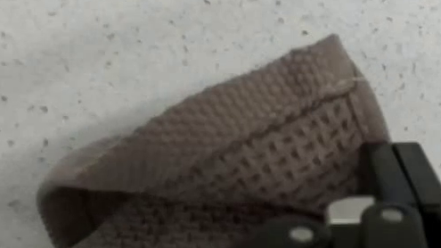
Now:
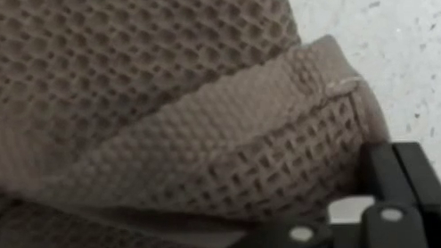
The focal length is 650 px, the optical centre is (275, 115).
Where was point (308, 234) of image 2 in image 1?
on the gripper
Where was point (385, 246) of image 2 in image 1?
on the gripper
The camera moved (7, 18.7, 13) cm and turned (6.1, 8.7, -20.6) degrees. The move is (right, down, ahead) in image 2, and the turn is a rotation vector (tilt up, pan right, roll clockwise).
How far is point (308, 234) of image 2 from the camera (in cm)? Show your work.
Same point in image 1: it moves with the camera, so can't triangulate
Depth by eye ≈ 11.9 cm
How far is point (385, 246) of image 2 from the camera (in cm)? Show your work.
Same point in image 1: it moves with the camera, so can't triangulate
Depth by eye ≈ 11.1 cm
